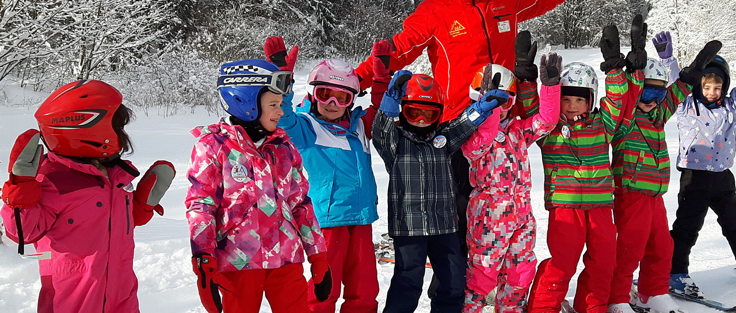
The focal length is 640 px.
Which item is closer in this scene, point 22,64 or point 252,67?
point 252,67

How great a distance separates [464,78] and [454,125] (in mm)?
593

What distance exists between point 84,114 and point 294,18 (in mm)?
27503

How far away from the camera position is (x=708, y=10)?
27.5m

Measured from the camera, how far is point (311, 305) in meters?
3.22

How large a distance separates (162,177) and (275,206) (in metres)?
0.47

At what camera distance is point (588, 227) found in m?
3.88

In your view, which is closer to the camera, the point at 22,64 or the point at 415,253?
the point at 415,253

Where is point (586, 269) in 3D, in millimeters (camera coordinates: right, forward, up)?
(1385, 3959, -715)

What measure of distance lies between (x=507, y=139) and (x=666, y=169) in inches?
47.5

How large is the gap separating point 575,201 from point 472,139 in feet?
2.56

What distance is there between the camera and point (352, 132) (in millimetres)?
3362

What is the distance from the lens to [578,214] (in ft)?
12.6

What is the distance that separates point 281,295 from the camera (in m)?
2.75

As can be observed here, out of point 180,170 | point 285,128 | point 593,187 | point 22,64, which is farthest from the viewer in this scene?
point 22,64

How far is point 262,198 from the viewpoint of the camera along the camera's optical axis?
8.95ft

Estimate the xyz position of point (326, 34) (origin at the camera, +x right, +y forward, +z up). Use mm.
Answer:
(-1893, 29995, 5682)

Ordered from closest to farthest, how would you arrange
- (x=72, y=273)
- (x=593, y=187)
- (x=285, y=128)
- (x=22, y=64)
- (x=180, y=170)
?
(x=72, y=273) → (x=285, y=128) → (x=593, y=187) → (x=180, y=170) → (x=22, y=64)

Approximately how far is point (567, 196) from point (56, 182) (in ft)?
8.94

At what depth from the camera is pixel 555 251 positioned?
3830 millimetres

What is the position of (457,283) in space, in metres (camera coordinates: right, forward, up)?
(0.49, 3.47, -0.69)

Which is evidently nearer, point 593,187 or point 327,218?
point 327,218

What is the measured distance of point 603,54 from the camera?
3.83m
